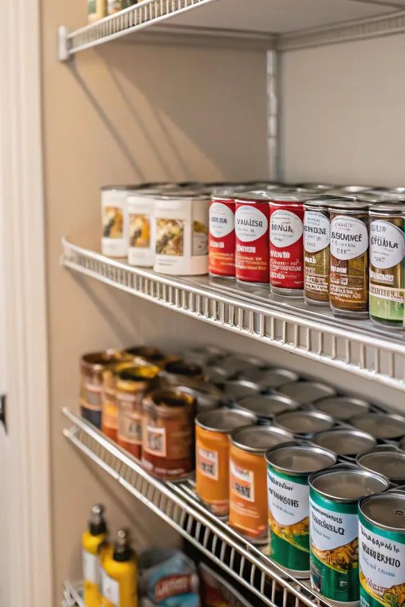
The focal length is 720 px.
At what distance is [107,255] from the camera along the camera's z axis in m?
1.32

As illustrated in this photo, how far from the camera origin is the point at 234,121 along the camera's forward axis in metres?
1.57

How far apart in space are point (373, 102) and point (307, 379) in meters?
0.53

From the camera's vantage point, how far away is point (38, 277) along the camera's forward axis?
4.62 feet

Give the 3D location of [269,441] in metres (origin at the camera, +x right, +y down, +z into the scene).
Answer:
(0.10, 0.20, 1.08)

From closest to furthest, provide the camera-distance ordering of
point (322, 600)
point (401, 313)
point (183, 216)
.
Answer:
point (401, 313)
point (322, 600)
point (183, 216)

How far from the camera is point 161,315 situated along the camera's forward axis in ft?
5.20

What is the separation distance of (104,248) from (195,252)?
0.93ft

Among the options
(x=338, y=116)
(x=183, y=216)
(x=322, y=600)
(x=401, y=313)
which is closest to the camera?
(x=401, y=313)

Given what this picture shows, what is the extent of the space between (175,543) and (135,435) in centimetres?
49

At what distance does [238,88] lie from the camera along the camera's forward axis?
5.12ft

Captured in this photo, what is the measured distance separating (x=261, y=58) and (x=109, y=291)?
62cm

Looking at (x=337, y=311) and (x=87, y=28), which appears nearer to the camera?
(x=337, y=311)

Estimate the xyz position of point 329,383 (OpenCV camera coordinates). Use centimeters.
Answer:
(24, 15, 137)

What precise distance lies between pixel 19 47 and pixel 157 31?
27cm

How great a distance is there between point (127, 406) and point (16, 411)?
0.29 meters

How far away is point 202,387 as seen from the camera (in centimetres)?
130

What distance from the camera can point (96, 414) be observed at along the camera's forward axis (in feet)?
4.62

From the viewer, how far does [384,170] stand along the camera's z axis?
1.25 metres

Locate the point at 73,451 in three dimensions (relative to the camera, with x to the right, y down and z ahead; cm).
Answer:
(-26, 30, 152)

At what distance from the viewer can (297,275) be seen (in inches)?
35.6

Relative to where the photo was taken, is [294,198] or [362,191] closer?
[294,198]

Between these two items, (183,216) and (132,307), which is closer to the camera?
(183,216)
